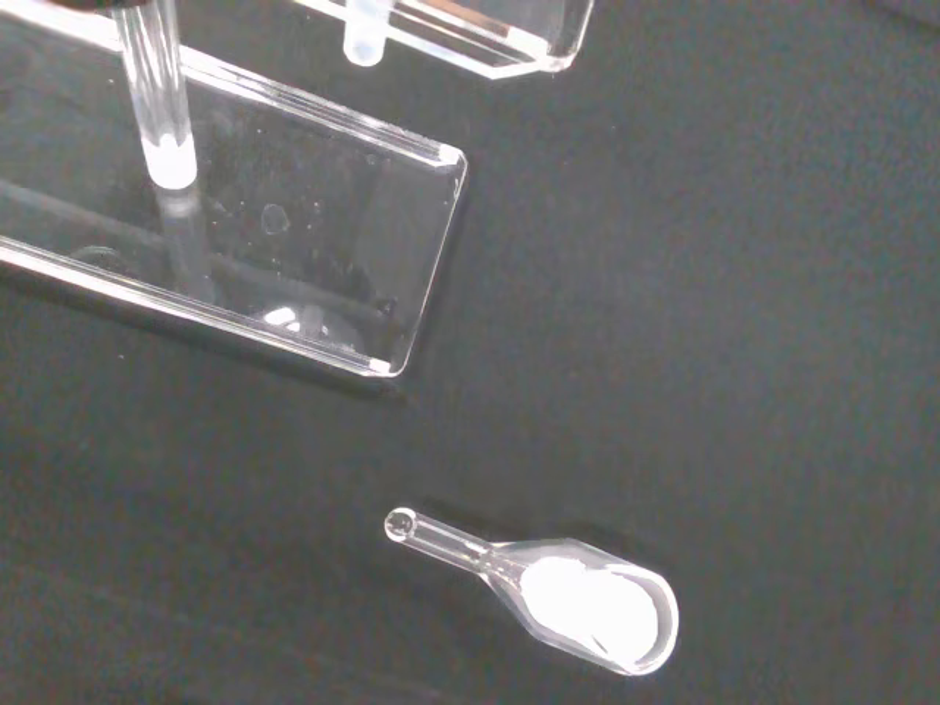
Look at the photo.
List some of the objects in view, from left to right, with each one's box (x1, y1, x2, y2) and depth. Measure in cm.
1. clear glass weighing funnel: [0, 0, 466, 377]; 33.2 cm
2. translucent plastic tube: [112, 0, 197, 189]; 24.1 cm
3. white powder: [141, 134, 197, 189]; 30.5 cm
4. clear glass weighing funnel: [385, 508, 679, 676]; 31.0 cm
5. white powder: [520, 558, 658, 665]; 31.0 cm

